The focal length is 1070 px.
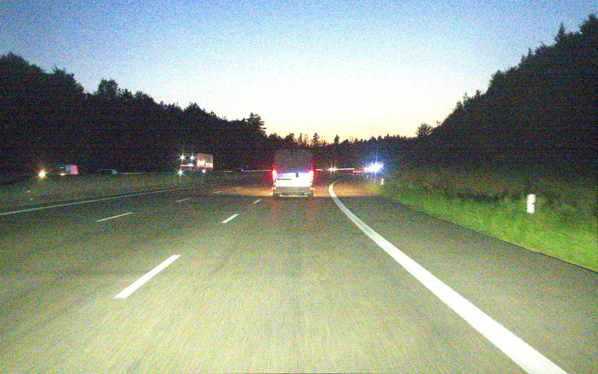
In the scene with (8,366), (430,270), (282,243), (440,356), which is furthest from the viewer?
(282,243)

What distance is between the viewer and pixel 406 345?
31.1 ft

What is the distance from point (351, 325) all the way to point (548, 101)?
2449 inches

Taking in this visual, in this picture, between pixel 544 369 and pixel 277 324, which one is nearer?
pixel 544 369

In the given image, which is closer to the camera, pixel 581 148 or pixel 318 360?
pixel 318 360

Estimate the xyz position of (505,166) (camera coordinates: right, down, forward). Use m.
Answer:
(10.10, -0.79, 51.66)

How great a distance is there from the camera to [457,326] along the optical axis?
10544mm

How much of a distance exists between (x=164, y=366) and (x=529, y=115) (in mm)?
64336

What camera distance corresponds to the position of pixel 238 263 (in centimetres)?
1719

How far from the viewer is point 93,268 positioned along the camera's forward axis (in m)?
16.1

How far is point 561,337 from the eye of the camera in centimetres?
989

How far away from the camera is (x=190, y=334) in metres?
9.87

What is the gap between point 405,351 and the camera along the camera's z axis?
9100 millimetres

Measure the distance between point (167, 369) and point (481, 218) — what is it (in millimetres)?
22259

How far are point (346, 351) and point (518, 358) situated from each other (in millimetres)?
1428

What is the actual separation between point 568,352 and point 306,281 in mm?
5928

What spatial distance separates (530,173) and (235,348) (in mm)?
36426

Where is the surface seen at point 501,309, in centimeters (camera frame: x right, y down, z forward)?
(228, 140, 1193)

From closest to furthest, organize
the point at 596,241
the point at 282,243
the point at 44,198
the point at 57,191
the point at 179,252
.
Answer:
the point at 596,241 < the point at 179,252 < the point at 282,243 < the point at 44,198 < the point at 57,191

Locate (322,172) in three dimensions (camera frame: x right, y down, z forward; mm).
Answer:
(1207, -504, 51029)

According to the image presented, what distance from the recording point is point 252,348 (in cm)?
913

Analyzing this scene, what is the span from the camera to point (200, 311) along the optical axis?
37.9ft

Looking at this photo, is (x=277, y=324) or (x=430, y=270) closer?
(x=277, y=324)
